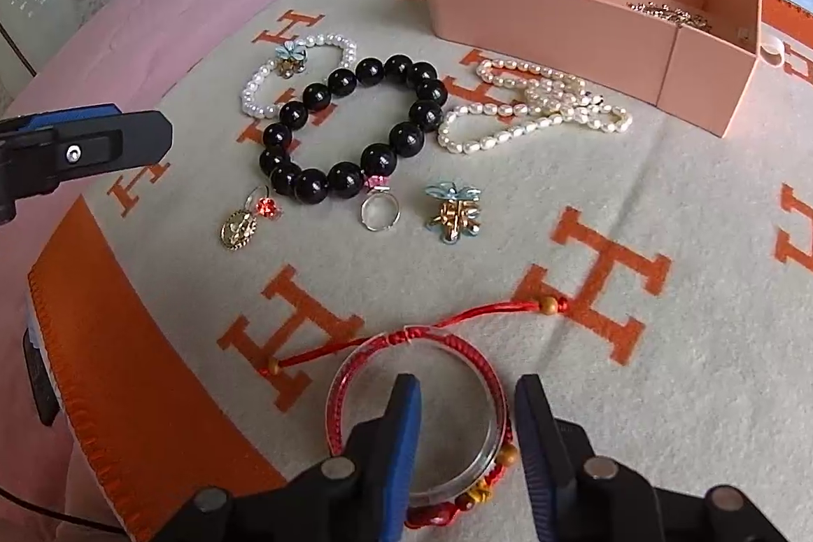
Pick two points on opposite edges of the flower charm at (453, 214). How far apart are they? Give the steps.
True size ≈ 2.2 cm
Edge pixels: (453, 183), (453, 244)
Apparent size = 244 - 183 = 61 px
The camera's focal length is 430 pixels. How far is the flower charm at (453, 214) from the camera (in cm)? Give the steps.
Depth = focal length · true size / apparent size = 430 · 2.2 / 61 = 15.5 cm
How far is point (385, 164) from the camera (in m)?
0.168
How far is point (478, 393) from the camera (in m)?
0.133
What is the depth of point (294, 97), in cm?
20.2
